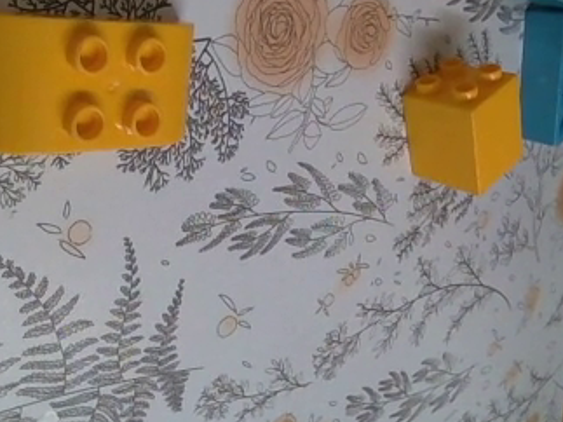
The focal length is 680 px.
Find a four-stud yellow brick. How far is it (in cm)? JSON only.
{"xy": [462, 117], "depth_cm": 24.9}
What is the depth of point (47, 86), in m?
0.154
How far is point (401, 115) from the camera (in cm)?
27.1
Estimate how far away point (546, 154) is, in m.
0.358
